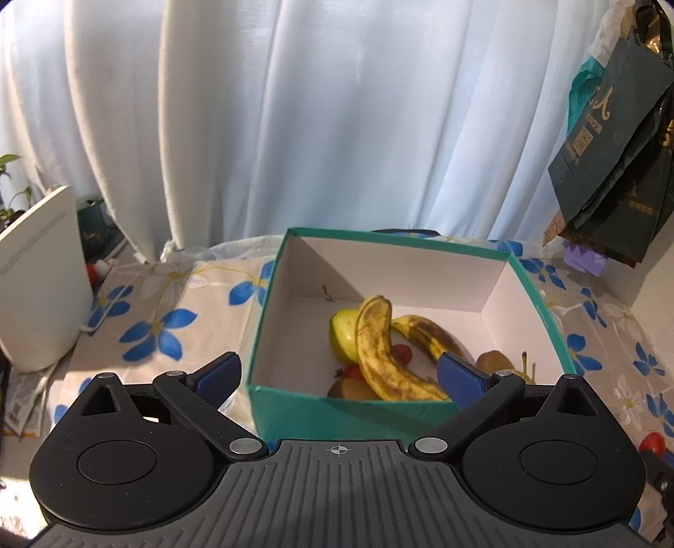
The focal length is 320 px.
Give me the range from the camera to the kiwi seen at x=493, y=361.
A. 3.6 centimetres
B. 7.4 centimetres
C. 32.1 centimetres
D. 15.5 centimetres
C
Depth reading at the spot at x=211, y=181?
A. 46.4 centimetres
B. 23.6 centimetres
A
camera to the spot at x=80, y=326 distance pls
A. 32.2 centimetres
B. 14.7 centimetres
A
